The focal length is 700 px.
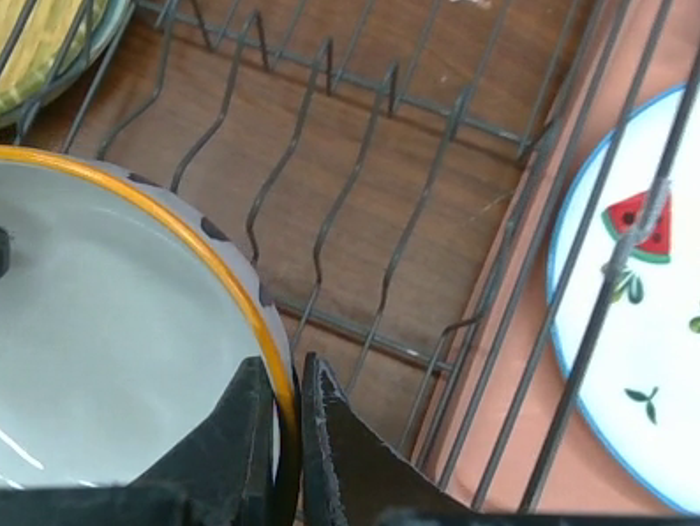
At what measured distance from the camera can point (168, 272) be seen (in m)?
0.149

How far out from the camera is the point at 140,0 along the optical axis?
0.334 m

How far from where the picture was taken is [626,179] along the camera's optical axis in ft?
1.048

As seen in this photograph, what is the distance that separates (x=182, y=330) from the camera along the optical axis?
0.506ft

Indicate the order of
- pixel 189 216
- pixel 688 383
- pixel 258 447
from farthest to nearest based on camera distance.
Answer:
pixel 688 383
pixel 189 216
pixel 258 447

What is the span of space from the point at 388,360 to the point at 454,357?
3.0 cm

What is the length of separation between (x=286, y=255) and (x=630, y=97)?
0.542 ft

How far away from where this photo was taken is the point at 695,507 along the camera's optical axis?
0.034 meters

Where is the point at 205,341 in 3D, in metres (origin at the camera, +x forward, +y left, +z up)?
(0.152, 0.032, -0.017)

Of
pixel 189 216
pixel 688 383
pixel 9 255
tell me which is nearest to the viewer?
pixel 189 216

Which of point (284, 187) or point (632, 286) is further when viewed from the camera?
point (284, 187)

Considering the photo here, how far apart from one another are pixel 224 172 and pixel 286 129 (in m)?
0.037

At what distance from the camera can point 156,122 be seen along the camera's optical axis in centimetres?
34.7

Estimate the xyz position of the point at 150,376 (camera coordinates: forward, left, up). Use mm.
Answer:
(160, 47, -27)

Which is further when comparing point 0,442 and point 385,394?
point 385,394

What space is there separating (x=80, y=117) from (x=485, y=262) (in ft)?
0.693

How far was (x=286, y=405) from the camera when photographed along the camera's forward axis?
0.382ft

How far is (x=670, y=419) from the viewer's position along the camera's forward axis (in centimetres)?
30.4

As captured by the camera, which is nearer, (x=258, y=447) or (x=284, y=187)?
(x=258, y=447)

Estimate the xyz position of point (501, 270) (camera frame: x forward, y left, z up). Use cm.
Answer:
(31.1, -6.6, -0.4)

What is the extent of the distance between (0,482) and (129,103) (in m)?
0.236

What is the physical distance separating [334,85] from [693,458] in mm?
235

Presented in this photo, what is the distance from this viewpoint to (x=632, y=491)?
1.002 feet
